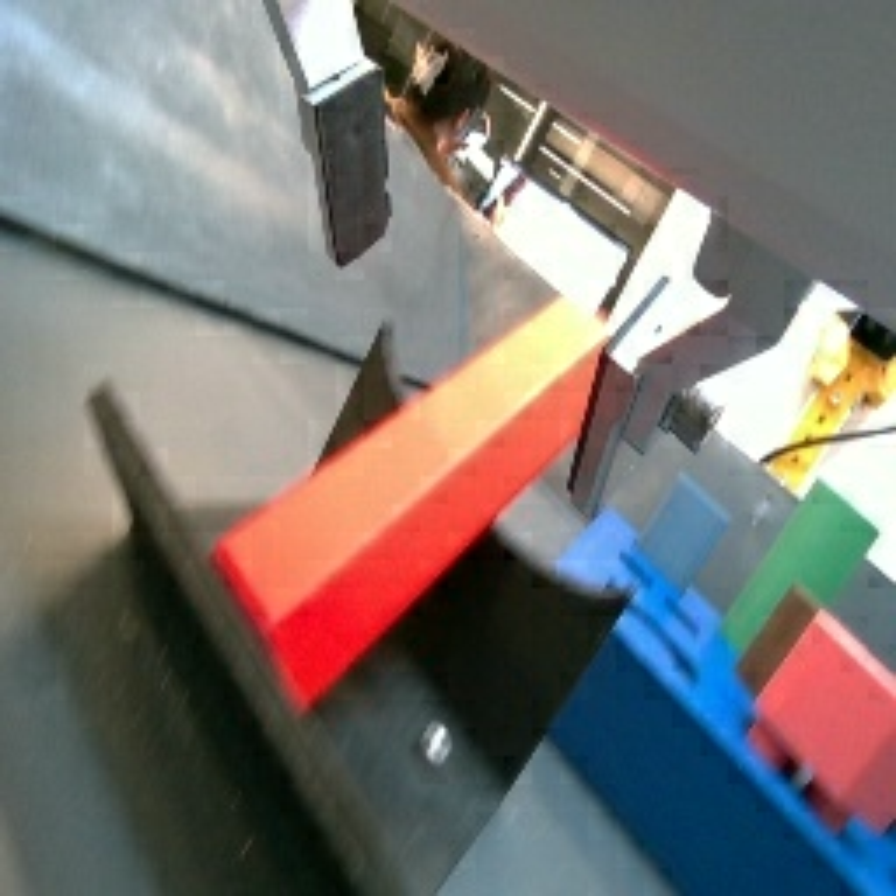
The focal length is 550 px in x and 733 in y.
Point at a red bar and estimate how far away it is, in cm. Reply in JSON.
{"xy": [323, 572], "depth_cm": 12.9}
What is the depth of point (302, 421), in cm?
31.2
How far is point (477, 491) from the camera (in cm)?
16.6
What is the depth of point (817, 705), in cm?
22.3
